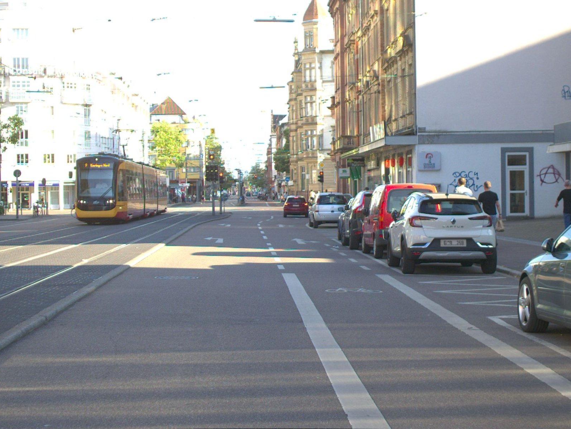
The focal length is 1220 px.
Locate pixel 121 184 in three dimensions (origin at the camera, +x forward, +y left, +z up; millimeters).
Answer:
(61801, 8323, 1491)

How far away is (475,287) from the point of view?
2130cm

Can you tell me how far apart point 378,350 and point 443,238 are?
35.9ft

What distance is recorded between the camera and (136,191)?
60.4 metres

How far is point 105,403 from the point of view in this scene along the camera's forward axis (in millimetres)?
8884

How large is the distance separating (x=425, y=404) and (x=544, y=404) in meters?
0.91

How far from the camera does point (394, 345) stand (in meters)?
12.7

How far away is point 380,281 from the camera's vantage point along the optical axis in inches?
870

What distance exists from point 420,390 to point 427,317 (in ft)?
19.8

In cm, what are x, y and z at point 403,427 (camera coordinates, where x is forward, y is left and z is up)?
(818, -79, -141)

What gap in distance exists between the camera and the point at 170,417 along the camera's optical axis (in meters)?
8.32

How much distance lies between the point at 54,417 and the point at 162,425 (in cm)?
82

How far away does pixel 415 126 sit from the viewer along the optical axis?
5768 cm

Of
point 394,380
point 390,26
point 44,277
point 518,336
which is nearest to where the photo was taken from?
point 394,380

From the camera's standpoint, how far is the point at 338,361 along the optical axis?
37.1 feet

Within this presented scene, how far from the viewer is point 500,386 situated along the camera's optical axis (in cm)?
997

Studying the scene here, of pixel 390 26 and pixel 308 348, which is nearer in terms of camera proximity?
pixel 308 348

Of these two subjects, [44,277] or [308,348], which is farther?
[44,277]

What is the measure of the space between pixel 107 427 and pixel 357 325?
713 centimetres

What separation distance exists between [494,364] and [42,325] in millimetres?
5105

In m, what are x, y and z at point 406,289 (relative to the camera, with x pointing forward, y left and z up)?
(20.33, -2.01, -1.23)

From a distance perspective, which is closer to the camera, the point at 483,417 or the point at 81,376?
the point at 483,417

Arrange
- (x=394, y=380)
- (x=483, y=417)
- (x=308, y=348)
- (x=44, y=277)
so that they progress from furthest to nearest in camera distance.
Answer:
(x=44, y=277) > (x=308, y=348) > (x=394, y=380) > (x=483, y=417)
